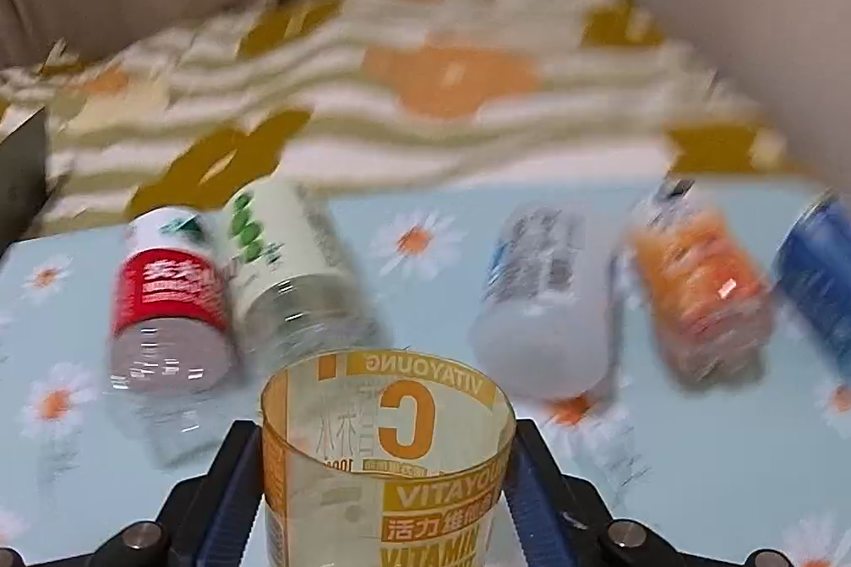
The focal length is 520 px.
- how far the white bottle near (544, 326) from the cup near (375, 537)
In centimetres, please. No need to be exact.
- Approximately 13 cm
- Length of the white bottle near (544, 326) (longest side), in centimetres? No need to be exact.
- Approximately 9 cm
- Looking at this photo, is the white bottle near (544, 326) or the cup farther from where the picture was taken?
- The white bottle
